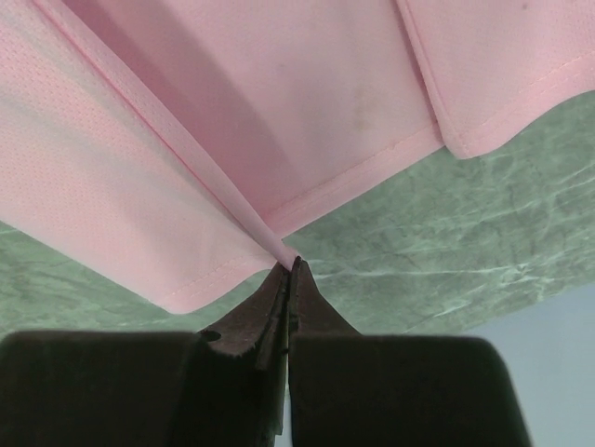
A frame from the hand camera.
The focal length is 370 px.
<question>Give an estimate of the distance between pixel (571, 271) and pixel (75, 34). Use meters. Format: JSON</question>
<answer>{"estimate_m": 0.355}</answer>
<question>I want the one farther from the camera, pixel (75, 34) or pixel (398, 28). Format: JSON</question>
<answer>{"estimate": "pixel (398, 28)"}</answer>
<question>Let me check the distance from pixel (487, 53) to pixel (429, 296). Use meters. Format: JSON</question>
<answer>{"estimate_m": 0.183}</answer>
